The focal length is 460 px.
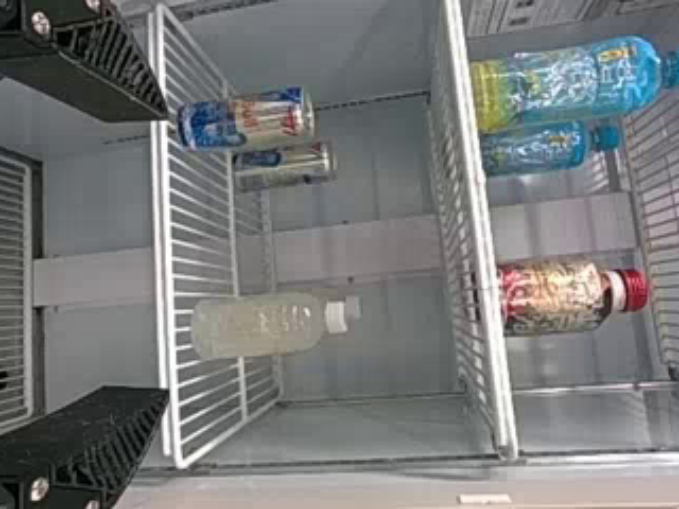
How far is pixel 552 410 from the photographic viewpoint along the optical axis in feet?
1.739

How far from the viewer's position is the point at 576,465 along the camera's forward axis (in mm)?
349

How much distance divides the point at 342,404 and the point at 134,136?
0.569 meters

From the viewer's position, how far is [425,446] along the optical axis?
42.5cm

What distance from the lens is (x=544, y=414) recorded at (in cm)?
51.5

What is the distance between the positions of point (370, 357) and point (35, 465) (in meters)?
0.646

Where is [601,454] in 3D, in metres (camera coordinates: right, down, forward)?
(0.200, 0.153, 0.351)

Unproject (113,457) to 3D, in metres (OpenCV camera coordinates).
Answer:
(-0.064, 0.057, 0.129)

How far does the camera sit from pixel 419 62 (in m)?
0.628

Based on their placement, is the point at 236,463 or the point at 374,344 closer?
the point at 236,463

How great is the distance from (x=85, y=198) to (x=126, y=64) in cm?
82.1

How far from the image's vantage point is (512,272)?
0.398 meters

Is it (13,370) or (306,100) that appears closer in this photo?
(306,100)

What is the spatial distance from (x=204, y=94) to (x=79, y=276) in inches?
16.88

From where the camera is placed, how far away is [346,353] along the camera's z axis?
735mm

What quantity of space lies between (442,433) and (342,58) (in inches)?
18.56

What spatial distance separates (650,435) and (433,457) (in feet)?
0.603

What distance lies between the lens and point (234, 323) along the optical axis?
465mm

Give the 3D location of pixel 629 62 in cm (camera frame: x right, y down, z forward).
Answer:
(24.5, -16.3, 38.8)

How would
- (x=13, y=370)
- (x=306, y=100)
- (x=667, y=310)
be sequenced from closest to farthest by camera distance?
(x=306, y=100) → (x=667, y=310) → (x=13, y=370)

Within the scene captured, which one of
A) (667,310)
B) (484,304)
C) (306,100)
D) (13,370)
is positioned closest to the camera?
(484,304)

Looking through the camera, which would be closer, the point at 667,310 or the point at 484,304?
the point at 484,304

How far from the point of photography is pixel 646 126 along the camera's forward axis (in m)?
0.622
